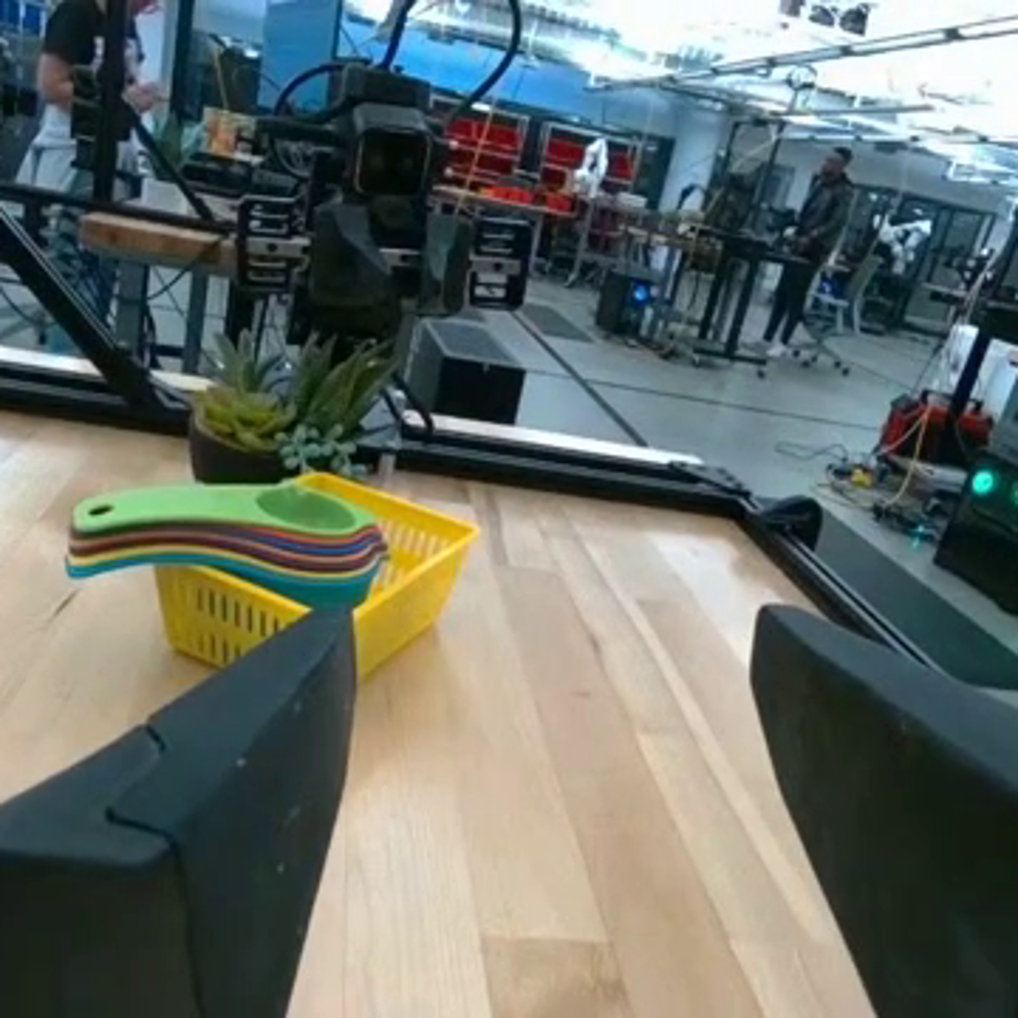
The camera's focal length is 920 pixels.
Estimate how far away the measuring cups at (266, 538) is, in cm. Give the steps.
Actual size ~ 14.1 cm
Endpoints: (71, 513), (385, 554)
Apparent size = sqrt((385 - 71)**2 + (554 - 513)**2) = 317 px
Distance from the camera = focal length * actual size / apparent size = 920 * 14.1 / 317 = 40.9 cm
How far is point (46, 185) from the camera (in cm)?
194.6
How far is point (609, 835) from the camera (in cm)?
37.9
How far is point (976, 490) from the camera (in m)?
3.41
